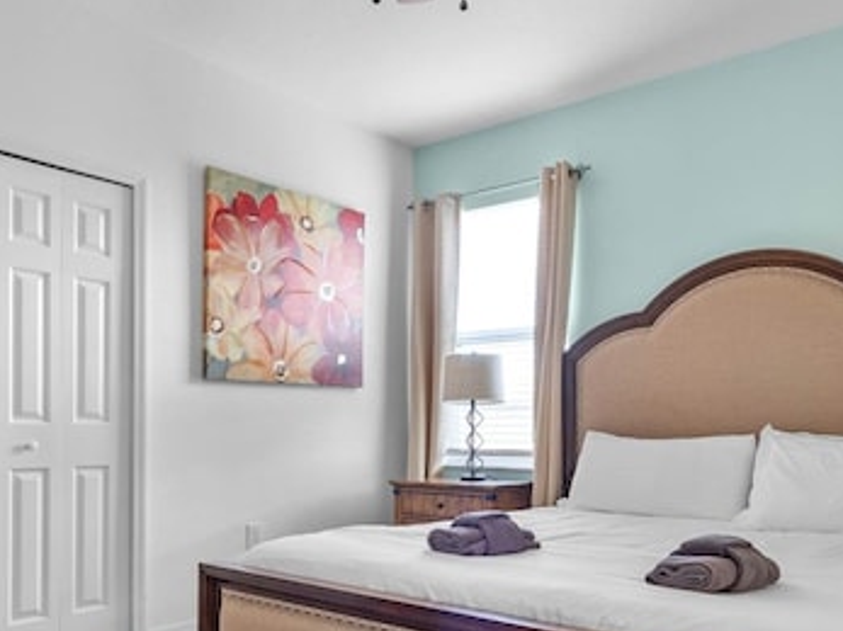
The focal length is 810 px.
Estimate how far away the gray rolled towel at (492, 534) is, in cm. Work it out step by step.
Endpoints: (450, 525), (539, 545)
True span ≈ 25.8 cm
Span in the image = √((539 - 450)² + (545 - 525)²) = 91 px
Depth = focal length · true span / span in the image = 810 · 25.8 / 91 = 229.6 cm
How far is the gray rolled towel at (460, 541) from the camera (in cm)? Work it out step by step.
Endpoints: (426, 539), (486, 544)
True span ≈ 16.6 cm
Span in the image = √((486 - 426)² + (544 - 539)²) = 60 px
Depth = focal length · true span / span in the image = 810 · 16.6 / 60 = 224.1 cm
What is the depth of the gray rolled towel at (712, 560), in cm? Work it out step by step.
Endpoints: (645, 574), (780, 574)
True span ≈ 30.1 cm
Span in the image = 780 - 645 = 135 px
Depth = focal length · true span / span in the image = 810 · 30.1 / 135 = 180.6 cm
